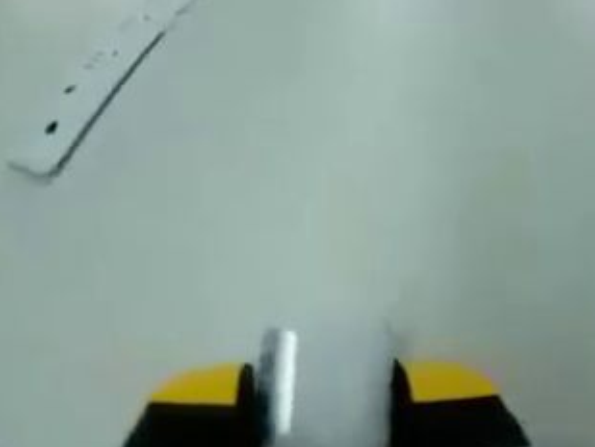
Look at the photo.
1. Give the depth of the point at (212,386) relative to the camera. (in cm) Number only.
9.5
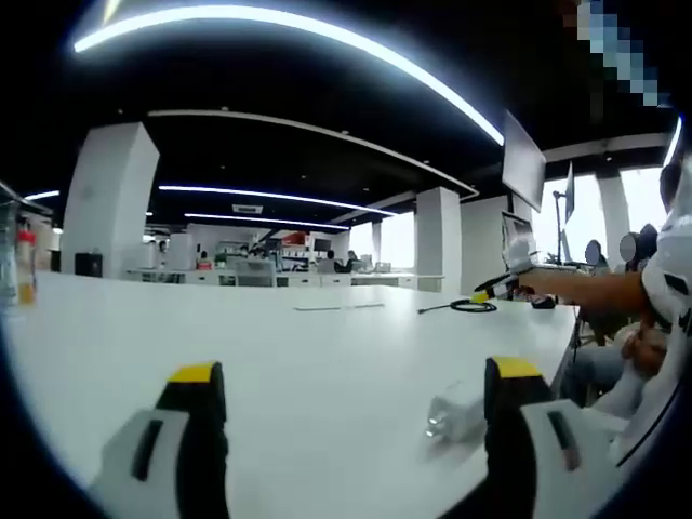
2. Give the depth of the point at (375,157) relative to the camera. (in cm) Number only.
373.6
